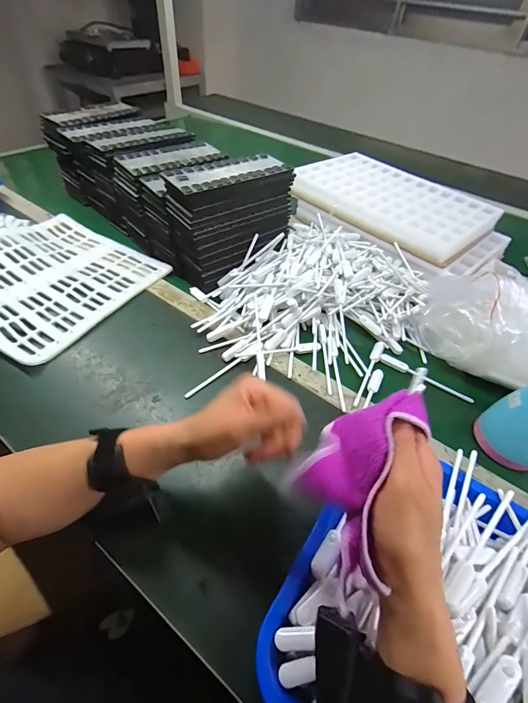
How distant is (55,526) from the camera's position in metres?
0.321

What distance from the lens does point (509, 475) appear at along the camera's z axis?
1.342ft

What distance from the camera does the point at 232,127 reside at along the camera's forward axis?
4.093 feet

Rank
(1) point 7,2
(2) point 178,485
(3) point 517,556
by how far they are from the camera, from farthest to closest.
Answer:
(1) point 7,2 → (2) point 178,485 → (3) point 517,556

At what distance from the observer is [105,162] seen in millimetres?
595

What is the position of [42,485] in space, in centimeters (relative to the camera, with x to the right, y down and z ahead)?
(-20.2, 12.2, 29.4)

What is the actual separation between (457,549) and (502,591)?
4.1 centimetres

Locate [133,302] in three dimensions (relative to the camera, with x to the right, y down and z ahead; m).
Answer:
(-0.226, -0.085, 0.559)

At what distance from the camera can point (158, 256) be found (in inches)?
24.89

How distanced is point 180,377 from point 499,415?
432 mm

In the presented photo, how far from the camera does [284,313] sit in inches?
20.43

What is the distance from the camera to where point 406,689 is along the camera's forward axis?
18.8 cm

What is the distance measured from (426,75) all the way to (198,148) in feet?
5.207

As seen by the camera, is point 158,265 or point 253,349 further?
point 158,265

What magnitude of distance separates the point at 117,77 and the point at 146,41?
30.3 cm

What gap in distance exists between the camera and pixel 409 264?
2.149ft

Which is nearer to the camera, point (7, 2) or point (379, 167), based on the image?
point (379, 167)

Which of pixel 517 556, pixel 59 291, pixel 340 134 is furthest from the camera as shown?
pixel 340 134

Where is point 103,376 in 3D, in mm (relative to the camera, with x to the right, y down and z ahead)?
(-228, 35, 460)

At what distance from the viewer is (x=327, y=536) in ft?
1.024

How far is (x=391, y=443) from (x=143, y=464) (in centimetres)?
21.5

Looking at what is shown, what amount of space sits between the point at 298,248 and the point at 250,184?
0.142 meters
